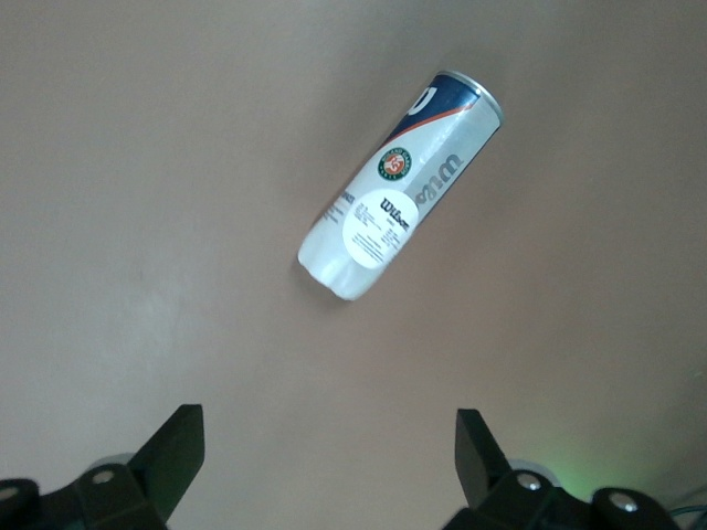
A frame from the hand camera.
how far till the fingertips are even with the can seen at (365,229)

20.5 cm

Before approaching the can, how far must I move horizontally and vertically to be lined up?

Right 1.7 cm / up 7.9 cm

